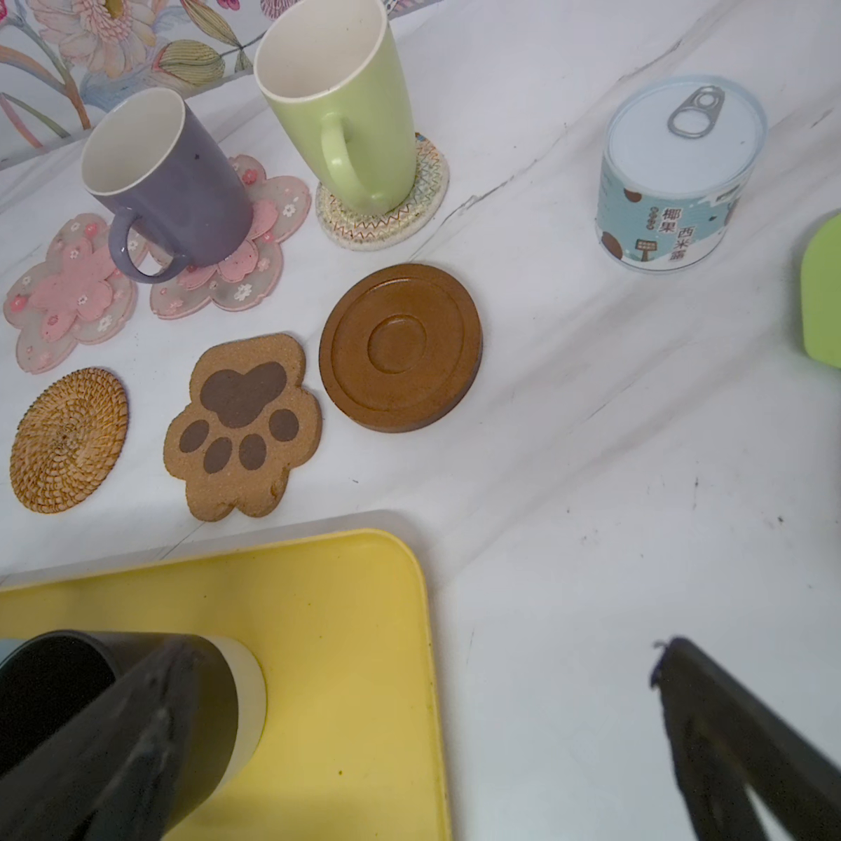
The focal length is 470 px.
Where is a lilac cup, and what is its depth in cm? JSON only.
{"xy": [160, 176], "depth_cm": 30.7}
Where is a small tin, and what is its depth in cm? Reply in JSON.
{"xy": [688, 130], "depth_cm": 23.9}
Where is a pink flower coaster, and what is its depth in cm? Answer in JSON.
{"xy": [71, 302], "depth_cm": 41.6}
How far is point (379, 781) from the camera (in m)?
0.23
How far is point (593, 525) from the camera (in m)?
0.25
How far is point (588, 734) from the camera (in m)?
0.22
